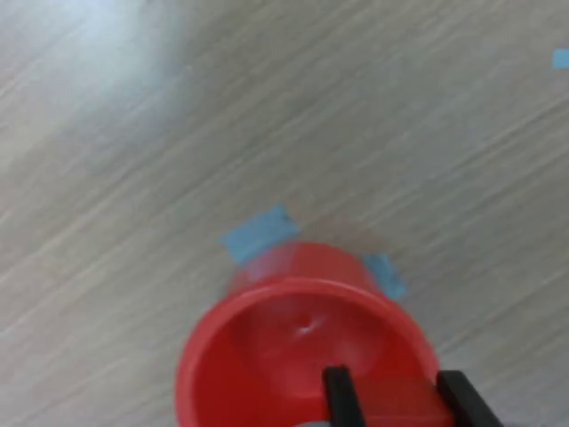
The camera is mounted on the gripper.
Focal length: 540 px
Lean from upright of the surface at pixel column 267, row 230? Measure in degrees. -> about 90 deg
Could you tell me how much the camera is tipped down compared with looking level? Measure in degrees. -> about 76 deg
